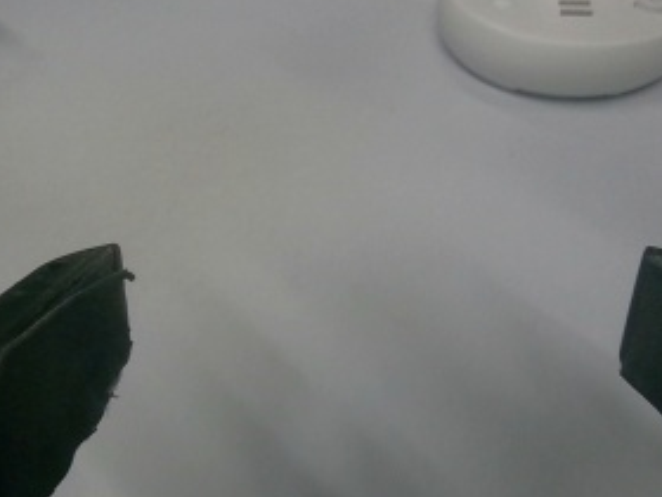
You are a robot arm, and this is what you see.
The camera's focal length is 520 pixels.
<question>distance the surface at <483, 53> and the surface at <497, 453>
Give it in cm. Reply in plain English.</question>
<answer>Measured in 3D, the distance from the surface at <483, 53> to the surface at <497, 453> is 17.0 cm.</answer>
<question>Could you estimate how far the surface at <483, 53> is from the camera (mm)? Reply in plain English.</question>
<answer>From the lens, the surface at <483, 53> is about 230 mm away.</answer>
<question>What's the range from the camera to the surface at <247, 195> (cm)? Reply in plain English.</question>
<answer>The range from the camera to the surface at <247, 195> is 20.7 cm.</answer>
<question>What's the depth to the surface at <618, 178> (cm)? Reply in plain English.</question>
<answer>In camera coordinates, the surface at <618, 178> has a depth of 20.0 cm.</answer>
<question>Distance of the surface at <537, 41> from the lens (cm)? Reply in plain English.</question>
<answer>Along the camera's viewing axis, the surface at <537, 41> is 21.3 cm out.</answer>
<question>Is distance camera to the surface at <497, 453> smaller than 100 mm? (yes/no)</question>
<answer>No</answer>
